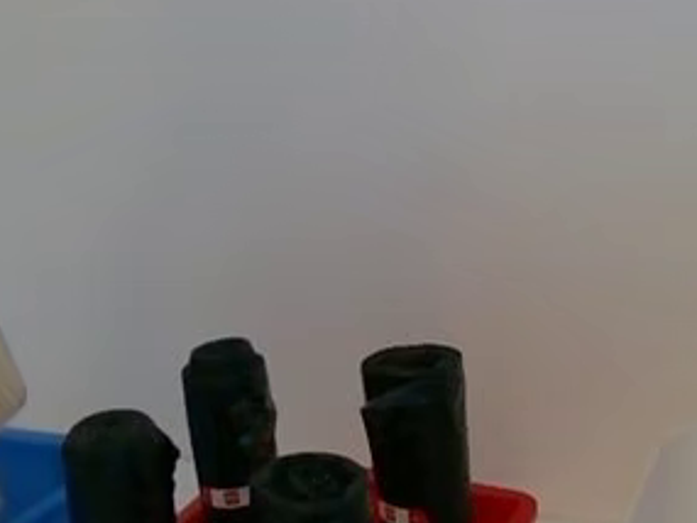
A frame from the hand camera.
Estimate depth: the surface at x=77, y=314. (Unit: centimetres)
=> Approx. 71.6 cm
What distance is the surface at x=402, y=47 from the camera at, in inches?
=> Approx. 21.8 in
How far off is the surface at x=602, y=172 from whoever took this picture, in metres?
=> Approx. 0.524 m
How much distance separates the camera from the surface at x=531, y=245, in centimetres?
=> Approx. 55.4 cm
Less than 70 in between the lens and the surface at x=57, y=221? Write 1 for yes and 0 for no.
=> 1
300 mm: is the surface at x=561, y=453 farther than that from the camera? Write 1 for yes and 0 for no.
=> 1
